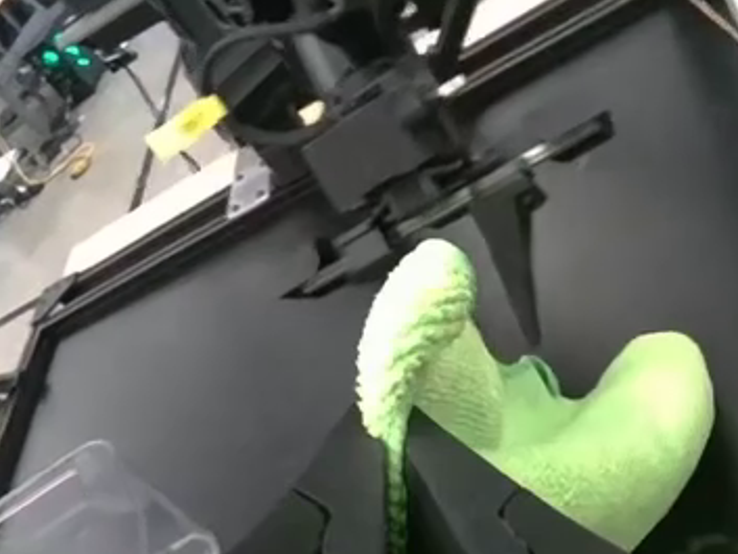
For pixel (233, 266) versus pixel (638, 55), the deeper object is pixel (233, 266).
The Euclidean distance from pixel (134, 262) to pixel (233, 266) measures one hundred sixty-four millimetres.
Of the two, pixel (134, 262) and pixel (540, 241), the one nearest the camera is pixel (540, 241).
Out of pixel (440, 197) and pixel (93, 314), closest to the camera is pixel (440, 197).
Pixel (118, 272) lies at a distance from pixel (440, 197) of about five hundred forty-three millimetres.
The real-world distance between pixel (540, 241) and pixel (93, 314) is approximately five hundred ten millimetres.
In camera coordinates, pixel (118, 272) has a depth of seven hundred sixty-two millimetres.
